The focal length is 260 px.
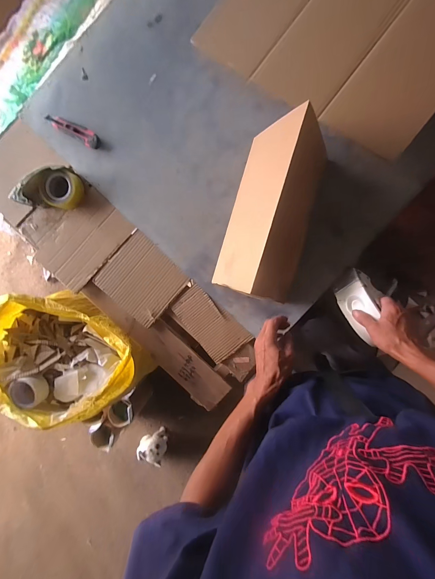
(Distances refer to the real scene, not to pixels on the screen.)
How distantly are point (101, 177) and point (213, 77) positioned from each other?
39.0 cm

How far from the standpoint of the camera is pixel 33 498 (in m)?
1.601

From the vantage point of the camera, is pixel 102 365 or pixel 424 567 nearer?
pixel 424 567

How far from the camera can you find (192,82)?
0.687m

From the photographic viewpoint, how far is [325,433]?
365 mm

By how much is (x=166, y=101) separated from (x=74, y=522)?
89.37 inches

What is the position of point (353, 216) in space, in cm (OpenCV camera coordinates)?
(34.9, -18.7, 66.9)

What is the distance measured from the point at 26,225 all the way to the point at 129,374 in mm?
502

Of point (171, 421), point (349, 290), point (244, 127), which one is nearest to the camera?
point (349, 290)

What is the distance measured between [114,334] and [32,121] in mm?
608

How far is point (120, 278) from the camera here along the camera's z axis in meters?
0.709

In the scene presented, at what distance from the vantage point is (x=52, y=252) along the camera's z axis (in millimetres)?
713

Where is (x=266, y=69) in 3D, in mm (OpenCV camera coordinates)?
(120, -539, 637)

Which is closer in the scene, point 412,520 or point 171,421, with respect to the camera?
point 412,520

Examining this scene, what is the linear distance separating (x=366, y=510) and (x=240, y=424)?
0.820 ft

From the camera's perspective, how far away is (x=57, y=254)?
71.3cm

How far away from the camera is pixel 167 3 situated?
68.1cm

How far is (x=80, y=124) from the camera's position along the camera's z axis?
68.8 centimetres

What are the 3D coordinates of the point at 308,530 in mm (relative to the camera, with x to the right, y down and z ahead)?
(76, 202, 218)

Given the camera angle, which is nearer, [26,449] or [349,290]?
[349,290]

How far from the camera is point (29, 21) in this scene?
1.417 m

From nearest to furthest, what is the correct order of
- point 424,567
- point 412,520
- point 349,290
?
point 424,567 < point 412,520 < point 349,290

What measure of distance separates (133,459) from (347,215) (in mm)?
1638
